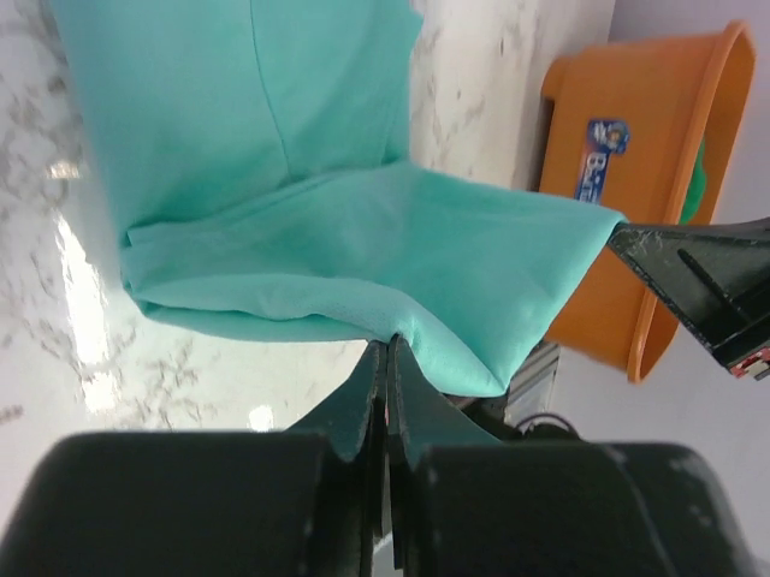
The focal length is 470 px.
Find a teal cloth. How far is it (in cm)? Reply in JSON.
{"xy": [277, 215], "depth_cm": 28.2}
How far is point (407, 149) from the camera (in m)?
0.36
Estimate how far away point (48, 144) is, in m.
0.20
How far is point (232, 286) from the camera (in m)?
0.22
